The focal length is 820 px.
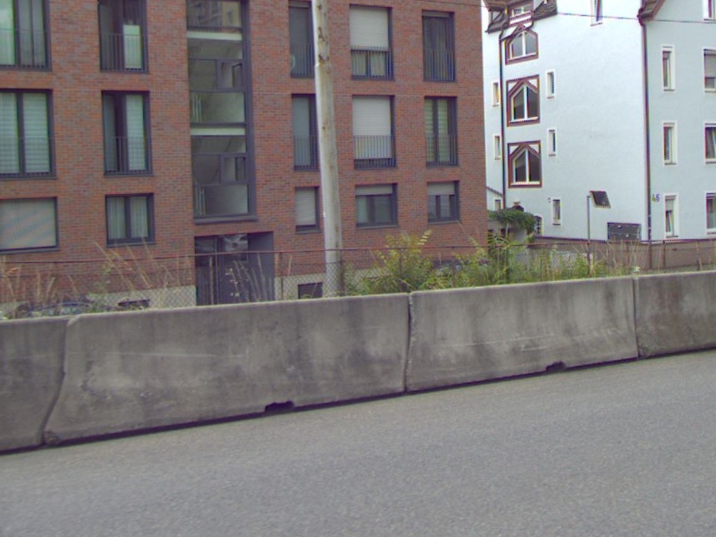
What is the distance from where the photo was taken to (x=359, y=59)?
26275 millimetres

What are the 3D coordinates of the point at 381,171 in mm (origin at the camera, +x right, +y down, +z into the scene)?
(723, -3033, 26610)

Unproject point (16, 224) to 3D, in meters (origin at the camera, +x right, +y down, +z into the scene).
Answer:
(-9.04, -1.12, 21.44)

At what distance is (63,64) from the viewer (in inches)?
840

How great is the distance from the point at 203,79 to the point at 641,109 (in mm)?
17071

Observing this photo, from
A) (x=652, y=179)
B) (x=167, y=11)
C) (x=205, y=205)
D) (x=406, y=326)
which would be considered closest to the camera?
(x=406, y=326)

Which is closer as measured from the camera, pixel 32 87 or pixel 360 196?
pixel 32 87

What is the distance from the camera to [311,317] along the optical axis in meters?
6.84

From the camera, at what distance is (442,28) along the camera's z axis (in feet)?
91.2

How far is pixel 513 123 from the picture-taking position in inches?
1512

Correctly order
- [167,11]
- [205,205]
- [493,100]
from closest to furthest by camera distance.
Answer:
1. [167,11]
2. [205,205]
3. [493,100]

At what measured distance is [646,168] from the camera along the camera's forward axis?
32617 mm

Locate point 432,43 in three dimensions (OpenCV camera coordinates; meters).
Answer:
(2.51, -7.31, 27.56)

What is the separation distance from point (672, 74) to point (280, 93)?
1734 centimetres

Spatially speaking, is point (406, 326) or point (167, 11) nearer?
point (406, 326)

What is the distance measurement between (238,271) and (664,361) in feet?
60.5

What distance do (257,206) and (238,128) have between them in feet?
8.45

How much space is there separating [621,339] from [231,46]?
19422 mm

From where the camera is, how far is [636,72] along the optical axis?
32.1 m

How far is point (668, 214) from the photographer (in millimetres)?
33678

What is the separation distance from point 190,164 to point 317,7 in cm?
1824

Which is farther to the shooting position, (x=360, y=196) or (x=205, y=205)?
(x=205, y=205)

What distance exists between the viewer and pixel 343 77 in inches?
1009
